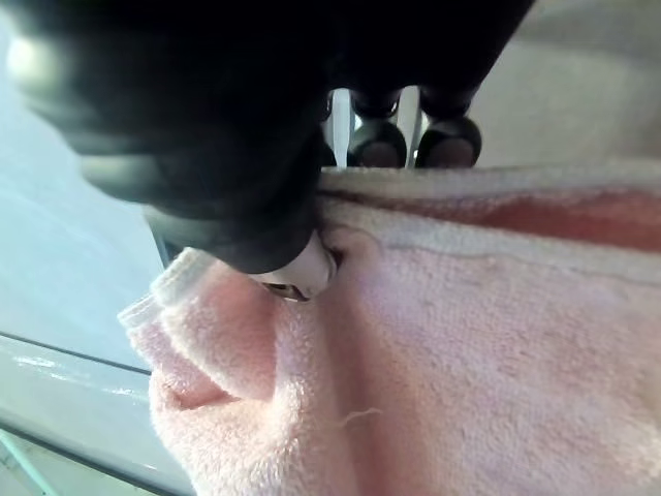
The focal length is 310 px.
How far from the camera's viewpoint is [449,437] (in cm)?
12.4

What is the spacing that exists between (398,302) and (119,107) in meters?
0.097

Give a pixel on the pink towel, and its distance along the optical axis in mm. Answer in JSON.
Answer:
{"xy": [475, 351], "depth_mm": 115}

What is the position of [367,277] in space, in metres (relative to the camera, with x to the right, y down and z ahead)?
(0.016, 0.006, 0.110)

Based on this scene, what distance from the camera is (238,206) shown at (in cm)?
5.9

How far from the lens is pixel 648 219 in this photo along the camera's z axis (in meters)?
0.102

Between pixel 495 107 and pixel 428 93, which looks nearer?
pixel 428 93

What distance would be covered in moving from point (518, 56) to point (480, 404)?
5.14 inches

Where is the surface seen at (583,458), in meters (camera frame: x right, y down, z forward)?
(0.098, 0.075, 0.114)

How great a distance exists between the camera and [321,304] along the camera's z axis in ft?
0.355

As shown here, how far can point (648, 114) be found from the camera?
0.350ft

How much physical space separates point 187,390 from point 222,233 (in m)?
0.074

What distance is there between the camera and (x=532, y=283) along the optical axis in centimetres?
11.0

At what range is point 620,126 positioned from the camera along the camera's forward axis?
4.36 inches

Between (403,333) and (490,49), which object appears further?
(403,333)

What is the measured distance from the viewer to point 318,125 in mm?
60

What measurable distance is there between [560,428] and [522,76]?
0.132 m

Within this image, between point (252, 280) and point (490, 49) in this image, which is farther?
point (252, 280)
